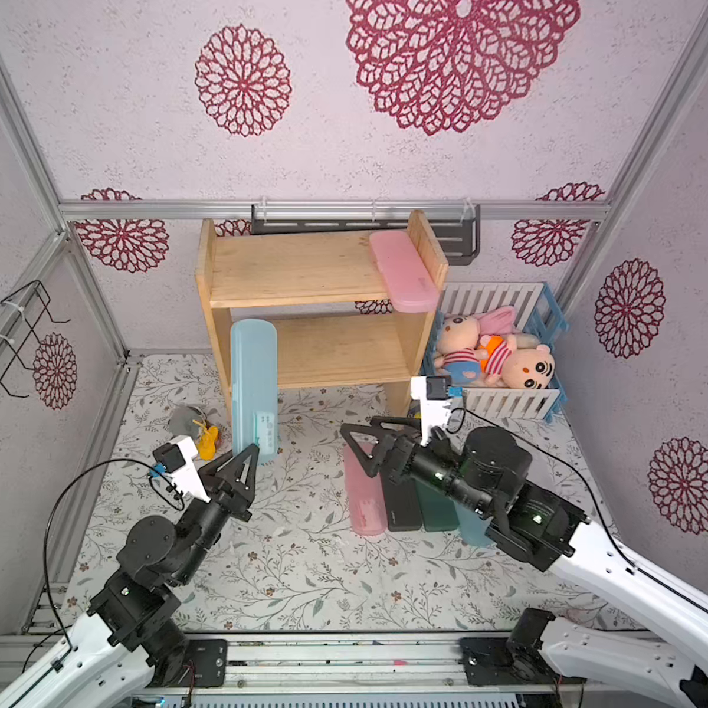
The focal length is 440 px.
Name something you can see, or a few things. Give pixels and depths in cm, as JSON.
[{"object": "dark grey pencil case", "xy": [402, 494], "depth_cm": 94.3}, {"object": "pink rabbit plush doll", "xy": [460, 336], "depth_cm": 107.0}, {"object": "cartoon boy plush doll", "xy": [502, 361], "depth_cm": 105.4}]
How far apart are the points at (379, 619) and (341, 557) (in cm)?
12.9
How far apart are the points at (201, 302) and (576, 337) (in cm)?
95.9
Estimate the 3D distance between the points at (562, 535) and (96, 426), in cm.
105.9
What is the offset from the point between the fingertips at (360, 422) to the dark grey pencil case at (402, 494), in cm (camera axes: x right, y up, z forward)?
12.6, -17.6, 30.3
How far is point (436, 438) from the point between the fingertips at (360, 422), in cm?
10.9
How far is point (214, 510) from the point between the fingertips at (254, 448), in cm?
11.1
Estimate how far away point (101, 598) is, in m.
0.536
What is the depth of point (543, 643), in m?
0.632
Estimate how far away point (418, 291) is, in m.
0.710
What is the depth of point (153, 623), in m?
0.534
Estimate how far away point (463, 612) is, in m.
0.812
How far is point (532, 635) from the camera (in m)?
0.658
